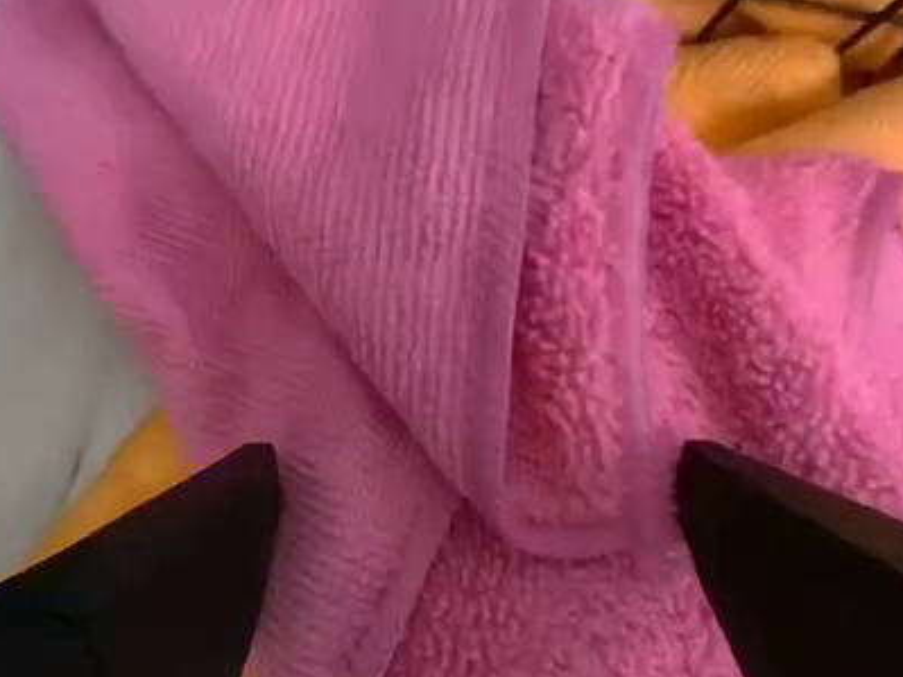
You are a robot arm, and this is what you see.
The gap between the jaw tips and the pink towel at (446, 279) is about 3.0 cm.
